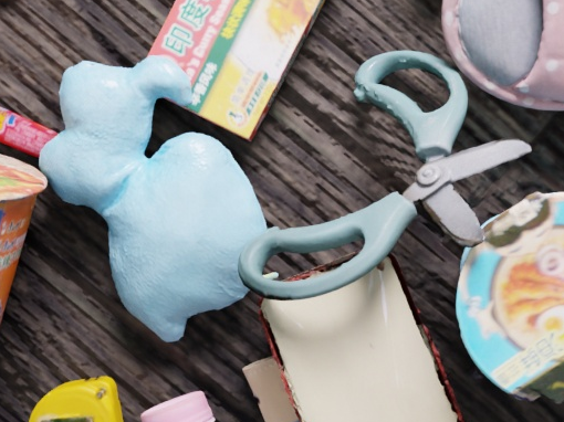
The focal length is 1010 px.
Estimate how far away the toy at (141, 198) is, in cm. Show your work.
Edges: (79, 62), (227, 306)
Actual size parallel to the image plane ≈ 16.8 cm
Size in the image = sqrt((227 - 79)^2 + (306 - 62)^2) = 285 px
Distance = focal length * actual size / size in the image = 1010 * 16.8 / 285 = 59.5 cm
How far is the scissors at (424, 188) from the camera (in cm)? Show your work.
Edges: (436, 56), (280, 300)
Actual size parallel to the image plane ≈ 16.0 cm
Size in the image = sqrt((436 - 280)^2 + (300 - 56)^2) = 290 px
Distance = focal length * actual size / size in the image = 1010 * 16.0 / 290 = 55.7 cm
